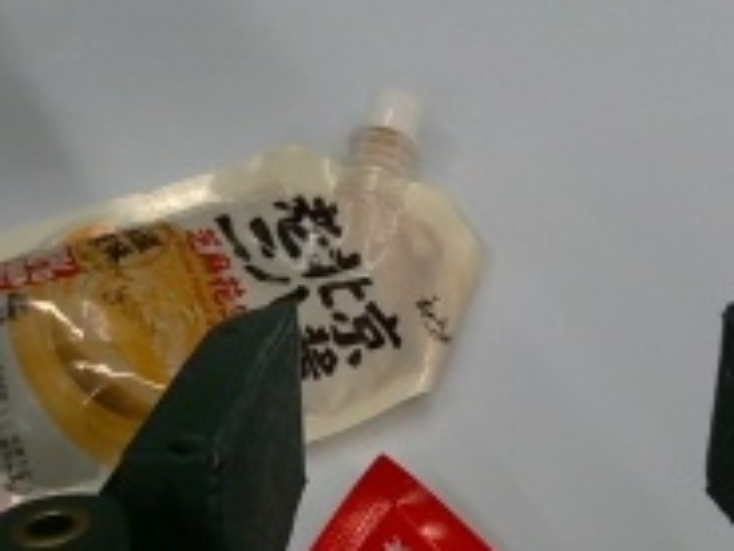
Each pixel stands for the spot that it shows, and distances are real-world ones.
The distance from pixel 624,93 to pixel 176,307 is 173 millimeters.
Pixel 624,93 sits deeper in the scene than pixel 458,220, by 43 millimeters.
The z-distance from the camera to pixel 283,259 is 247 millimeters.
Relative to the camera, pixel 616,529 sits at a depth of 206 millimeters.
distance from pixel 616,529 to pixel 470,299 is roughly 75 millimeters
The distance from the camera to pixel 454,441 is 220 millimeters.
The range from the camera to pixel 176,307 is 224 millimeters.
